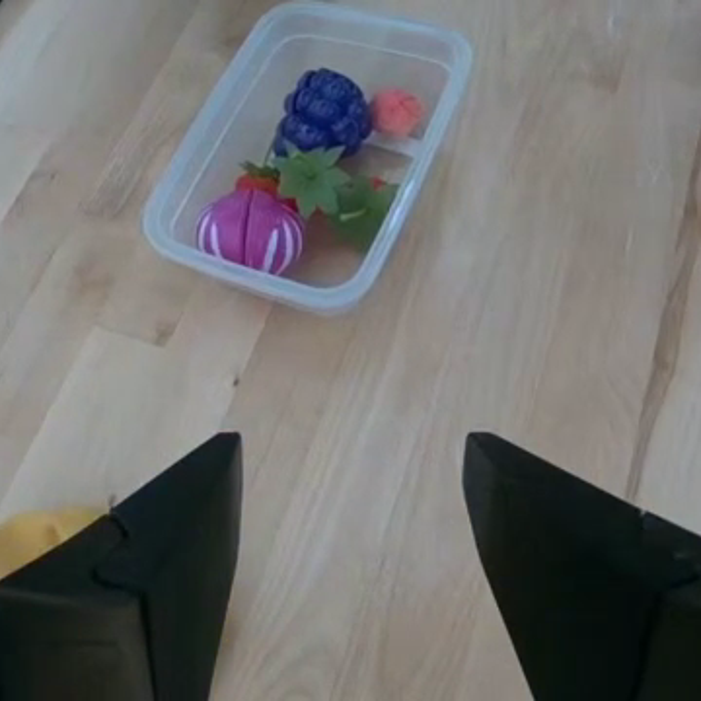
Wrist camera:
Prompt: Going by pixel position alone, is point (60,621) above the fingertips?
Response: No.

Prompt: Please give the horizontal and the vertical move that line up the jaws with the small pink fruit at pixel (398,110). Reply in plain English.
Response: Approximately 4.2 centimeters to the right and 6.5 centimeters up.

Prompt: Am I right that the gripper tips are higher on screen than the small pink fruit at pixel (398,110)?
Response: No.

